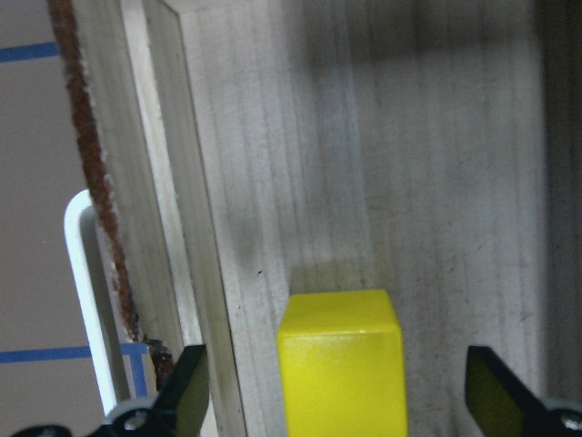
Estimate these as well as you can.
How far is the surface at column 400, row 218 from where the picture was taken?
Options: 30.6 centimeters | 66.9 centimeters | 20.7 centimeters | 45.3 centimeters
20.7 centimeters
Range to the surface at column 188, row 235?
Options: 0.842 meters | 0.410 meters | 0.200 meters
0.200 meters
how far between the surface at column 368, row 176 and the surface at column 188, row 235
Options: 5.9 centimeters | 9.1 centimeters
9.1 centimeters
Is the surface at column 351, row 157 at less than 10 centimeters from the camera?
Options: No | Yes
No
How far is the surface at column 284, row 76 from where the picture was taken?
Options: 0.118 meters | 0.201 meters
0.201 meters
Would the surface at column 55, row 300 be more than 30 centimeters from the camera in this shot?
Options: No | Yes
Yes
